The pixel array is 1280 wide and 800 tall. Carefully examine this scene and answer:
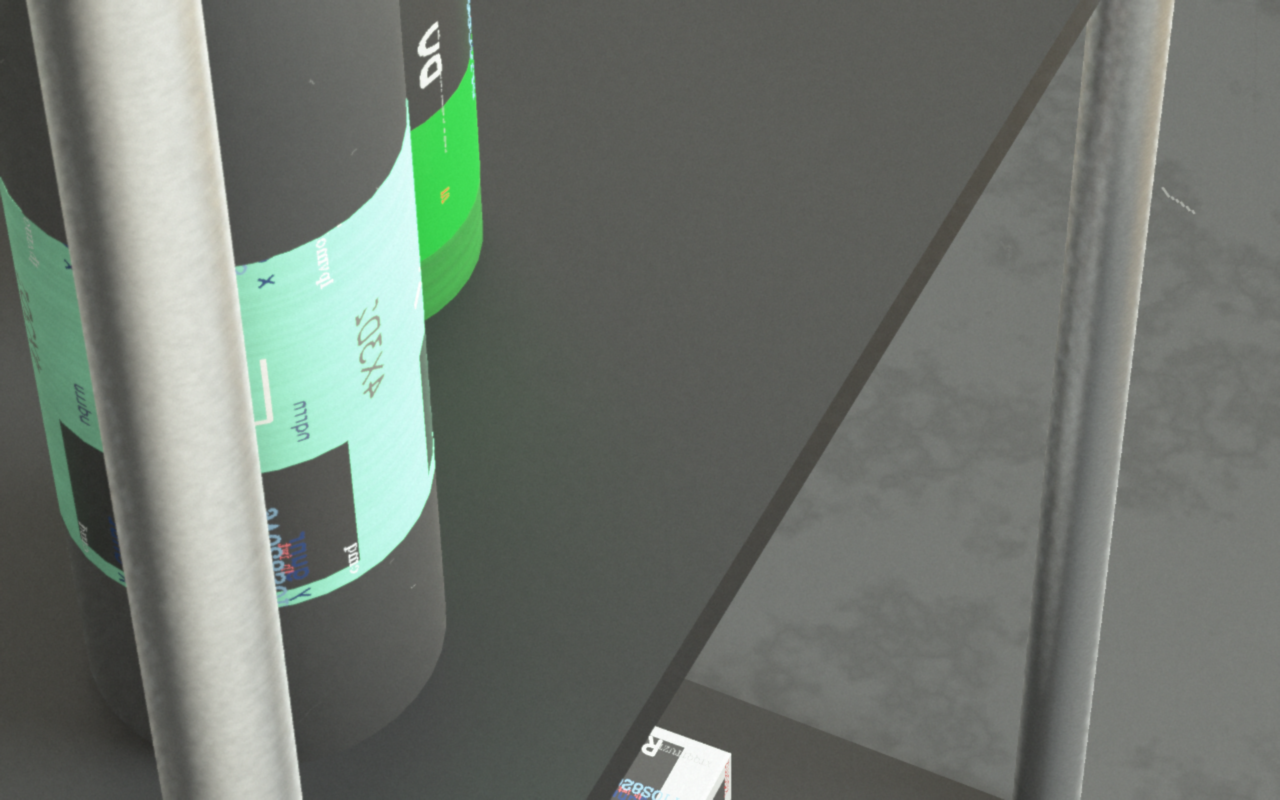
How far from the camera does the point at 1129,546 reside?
3.522 feet

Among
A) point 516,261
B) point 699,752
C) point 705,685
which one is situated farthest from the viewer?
point 705,685

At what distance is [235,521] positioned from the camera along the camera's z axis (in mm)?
442

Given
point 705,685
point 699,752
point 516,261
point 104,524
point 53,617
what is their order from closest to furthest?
point 104,524 → point 53,617 → point 516,261 → point 699,752 → point 705,685

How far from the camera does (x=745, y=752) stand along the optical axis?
1.01 meters

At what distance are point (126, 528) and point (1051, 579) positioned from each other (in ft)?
1.65

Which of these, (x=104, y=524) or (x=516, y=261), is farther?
(x=516, y=261)

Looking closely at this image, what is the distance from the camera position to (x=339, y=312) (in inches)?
22.30

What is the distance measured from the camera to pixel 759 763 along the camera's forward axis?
101.2 centimetres

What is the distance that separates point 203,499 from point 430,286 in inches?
10.32

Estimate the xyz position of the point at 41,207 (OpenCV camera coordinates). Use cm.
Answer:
(-8.4, -2.7, 55.1)

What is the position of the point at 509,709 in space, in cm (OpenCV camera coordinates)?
(-2.1, 5.1, 64.2)

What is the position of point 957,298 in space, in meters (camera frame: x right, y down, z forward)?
(0.092, -0.029, 1.137)

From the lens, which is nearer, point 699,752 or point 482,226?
point 482,226

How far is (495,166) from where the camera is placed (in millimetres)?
727

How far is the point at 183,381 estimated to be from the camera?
422 millimetres

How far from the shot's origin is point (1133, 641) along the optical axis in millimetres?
1051

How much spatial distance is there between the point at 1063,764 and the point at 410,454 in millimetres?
400

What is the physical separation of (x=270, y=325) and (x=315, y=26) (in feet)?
0.16

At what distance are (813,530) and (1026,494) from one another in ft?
0.20

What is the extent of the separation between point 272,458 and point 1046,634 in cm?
38.9

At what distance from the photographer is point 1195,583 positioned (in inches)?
41.90

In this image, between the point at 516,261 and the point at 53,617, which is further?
the point at 516,261
